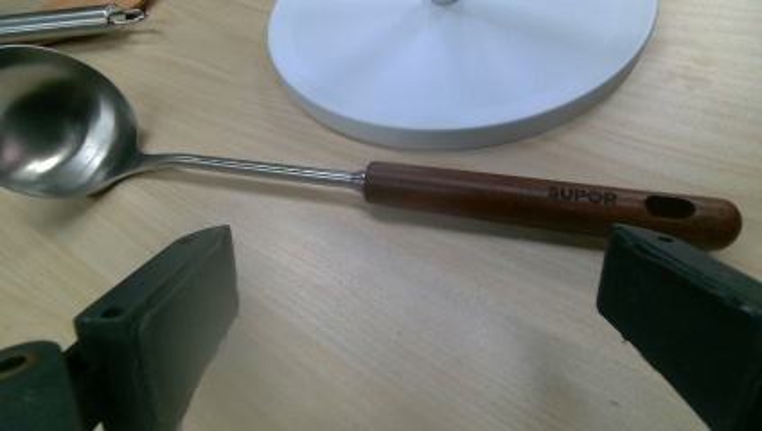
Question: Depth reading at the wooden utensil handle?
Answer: The depth is 13.5 centimetres.

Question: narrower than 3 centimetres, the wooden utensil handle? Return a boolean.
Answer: true

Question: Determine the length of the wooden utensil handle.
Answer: 12.3 centimetres, roughly.

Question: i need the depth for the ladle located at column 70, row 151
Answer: Depth: 18.3 centimetres.

